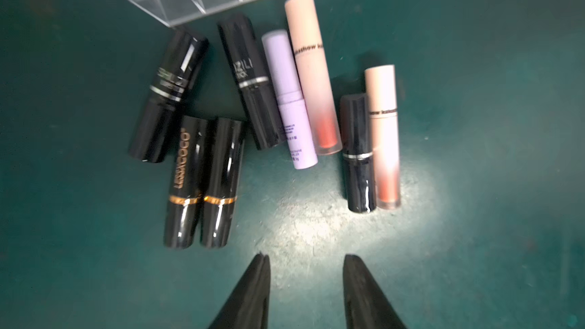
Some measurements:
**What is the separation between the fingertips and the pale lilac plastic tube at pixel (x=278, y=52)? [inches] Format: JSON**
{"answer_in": 4.4}

